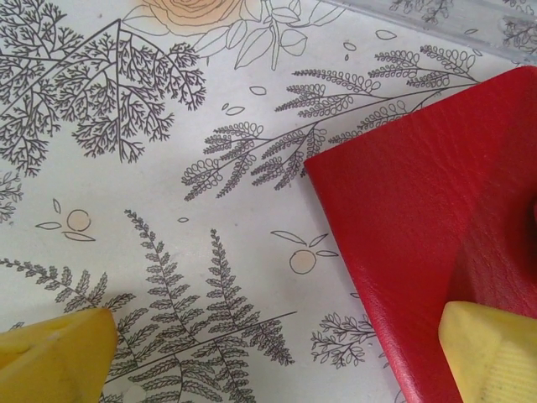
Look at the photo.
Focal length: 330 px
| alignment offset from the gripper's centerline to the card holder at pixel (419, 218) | right 41 millimeters, up 26 millimeters |
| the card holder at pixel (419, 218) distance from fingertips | 50 millimeters |
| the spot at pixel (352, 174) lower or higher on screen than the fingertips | higher |
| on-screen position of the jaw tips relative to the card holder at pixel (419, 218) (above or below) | below |
